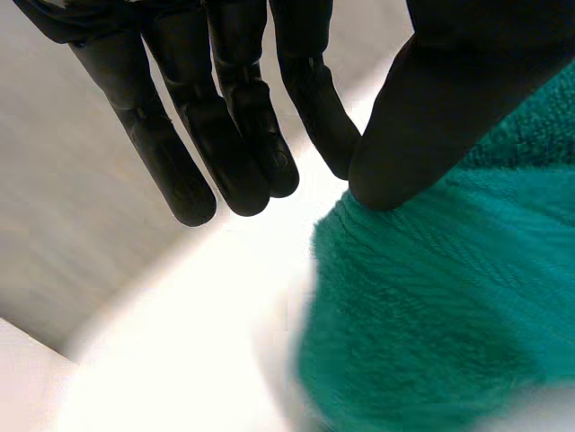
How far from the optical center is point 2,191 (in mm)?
451

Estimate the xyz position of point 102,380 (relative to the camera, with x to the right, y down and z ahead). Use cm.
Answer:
(-22.6, 19.6, 42.6)

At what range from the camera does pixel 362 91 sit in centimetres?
62.5

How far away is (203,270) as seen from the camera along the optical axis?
19.28 inches

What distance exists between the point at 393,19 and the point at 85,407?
73.4 centimetres

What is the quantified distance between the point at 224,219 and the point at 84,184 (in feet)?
0.680

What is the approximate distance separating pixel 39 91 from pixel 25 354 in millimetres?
337

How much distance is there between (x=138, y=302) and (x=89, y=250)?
0.106 meters

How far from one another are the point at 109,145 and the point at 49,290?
226 mm

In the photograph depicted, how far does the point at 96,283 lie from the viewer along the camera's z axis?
1.733 feet

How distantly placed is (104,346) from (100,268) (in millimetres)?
112

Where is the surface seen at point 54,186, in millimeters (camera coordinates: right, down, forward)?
(-317, -44, 474)

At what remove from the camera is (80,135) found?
470 mm

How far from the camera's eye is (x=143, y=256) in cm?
54.8

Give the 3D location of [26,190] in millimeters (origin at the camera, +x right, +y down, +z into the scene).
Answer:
(-346, -38, 462)

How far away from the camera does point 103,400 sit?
0.390m

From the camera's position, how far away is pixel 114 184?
0.505 meters

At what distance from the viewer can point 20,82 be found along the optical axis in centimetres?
42.9
